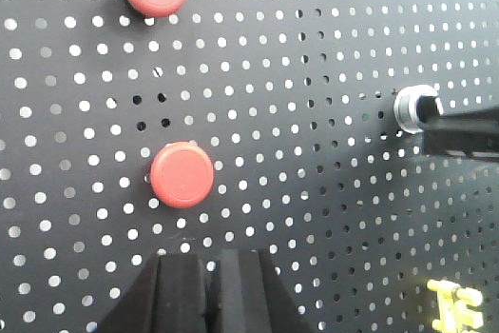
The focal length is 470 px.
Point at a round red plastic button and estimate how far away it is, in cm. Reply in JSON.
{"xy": [182, 173], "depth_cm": 27.3}
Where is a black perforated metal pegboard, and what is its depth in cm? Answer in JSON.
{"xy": [314, 42], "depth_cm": 33.6}
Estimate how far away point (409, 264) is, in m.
0.379
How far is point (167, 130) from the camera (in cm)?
29.0
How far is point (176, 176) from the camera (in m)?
0.272
